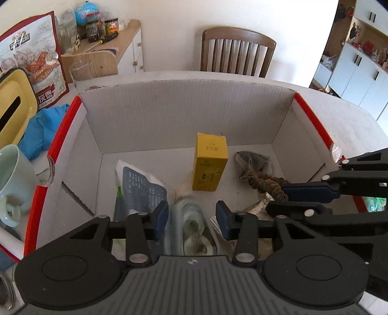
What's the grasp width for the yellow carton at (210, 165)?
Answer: 1.3 inches
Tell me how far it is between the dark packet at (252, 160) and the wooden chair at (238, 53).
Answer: 38.1 inches
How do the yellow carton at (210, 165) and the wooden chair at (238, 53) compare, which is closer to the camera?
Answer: the yellow carton
